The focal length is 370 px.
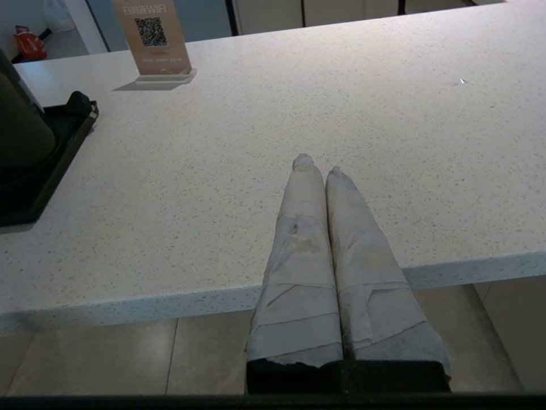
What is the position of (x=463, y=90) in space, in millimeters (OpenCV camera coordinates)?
(268, -162, 499)

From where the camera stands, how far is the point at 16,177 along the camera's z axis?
0.442 meters

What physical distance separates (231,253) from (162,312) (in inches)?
3.20

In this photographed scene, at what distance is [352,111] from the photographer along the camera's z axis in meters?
0.494

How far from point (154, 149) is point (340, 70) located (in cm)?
31.5

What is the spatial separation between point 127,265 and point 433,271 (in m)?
0.285

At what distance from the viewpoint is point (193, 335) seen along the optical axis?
1173 mm

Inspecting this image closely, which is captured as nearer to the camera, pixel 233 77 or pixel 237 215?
pixel 237 215

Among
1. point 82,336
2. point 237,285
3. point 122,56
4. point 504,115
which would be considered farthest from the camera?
point 82,336

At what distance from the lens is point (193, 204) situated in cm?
40.4

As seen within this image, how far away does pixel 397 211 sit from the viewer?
0.359 metres

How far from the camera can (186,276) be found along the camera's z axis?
33.7 cm

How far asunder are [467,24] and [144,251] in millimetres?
681

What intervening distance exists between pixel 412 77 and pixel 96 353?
1176 millimetres

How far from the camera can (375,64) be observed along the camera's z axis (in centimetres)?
58.6

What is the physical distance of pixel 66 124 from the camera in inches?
20.85

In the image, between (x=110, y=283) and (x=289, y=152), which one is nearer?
(x=110, y=283)

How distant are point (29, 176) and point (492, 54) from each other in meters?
0.684

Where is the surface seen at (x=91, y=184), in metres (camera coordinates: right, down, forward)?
(-0.219, -0.025, 0.453)

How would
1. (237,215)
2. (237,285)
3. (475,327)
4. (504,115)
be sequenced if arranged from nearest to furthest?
(237,285) < (237,215) < (504,115) < (475,327)

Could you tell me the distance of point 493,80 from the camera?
50.8cm

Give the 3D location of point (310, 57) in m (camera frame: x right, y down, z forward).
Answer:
(0.066, -0.256, 0.632)

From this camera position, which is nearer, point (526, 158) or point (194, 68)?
point (526, 158)
